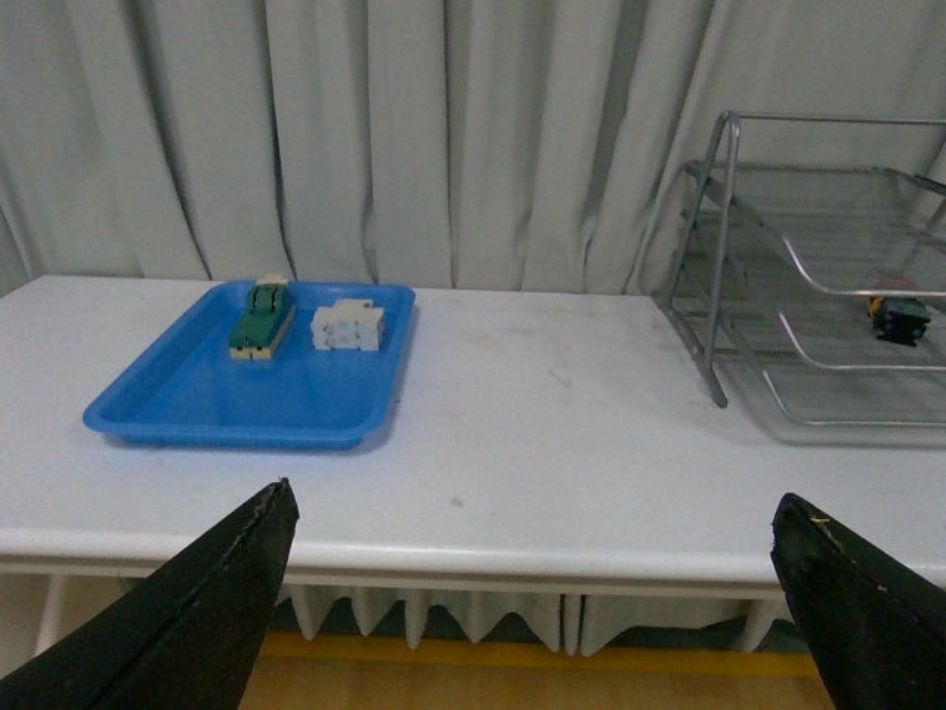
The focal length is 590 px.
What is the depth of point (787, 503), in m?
0.098
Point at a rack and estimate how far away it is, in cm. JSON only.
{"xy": [787, 255], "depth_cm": 48.6}
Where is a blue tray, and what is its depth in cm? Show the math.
Location: (185, 392)
Edges: (135, 361), (398, 368)
Size in the image = sqrt((398 - 135)^2 + (368 - 361)^2) = 263 px
Real size ≈ 26.4 cm
Distance = focal length * real size / size in the image = 590 * 26.4 / 263 = 59.2 cm
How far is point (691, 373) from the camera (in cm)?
65.4
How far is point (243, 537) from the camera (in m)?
0.082
